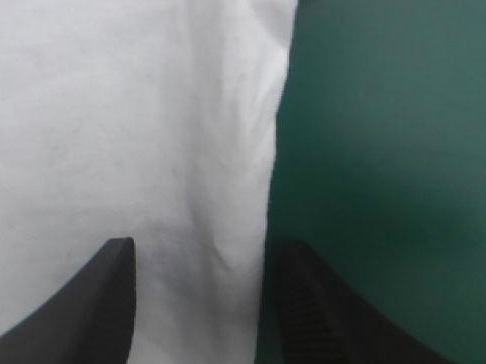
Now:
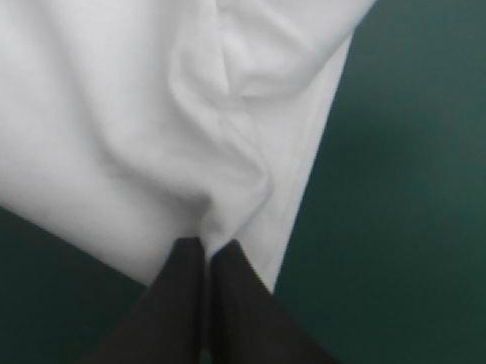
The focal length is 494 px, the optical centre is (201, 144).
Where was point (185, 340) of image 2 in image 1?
on the gripper
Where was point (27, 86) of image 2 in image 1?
out of view
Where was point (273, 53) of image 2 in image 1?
out of view
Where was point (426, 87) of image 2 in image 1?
out of view
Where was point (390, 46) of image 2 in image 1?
out of view
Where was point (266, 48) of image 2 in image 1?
out of view
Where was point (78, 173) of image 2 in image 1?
out of view
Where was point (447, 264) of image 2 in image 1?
out of view
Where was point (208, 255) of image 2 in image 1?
on the gripper
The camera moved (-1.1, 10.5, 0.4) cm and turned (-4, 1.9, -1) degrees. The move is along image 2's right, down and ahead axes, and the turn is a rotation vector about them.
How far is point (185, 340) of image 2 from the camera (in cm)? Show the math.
Match in image 1: it moves with the camera, so can't triangulate
Estimated depth ≈ 7.8 cm
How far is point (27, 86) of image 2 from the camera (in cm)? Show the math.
Match in image 1: out of view, so can't triangulate
Estimated depth ≈ 13.2 cm
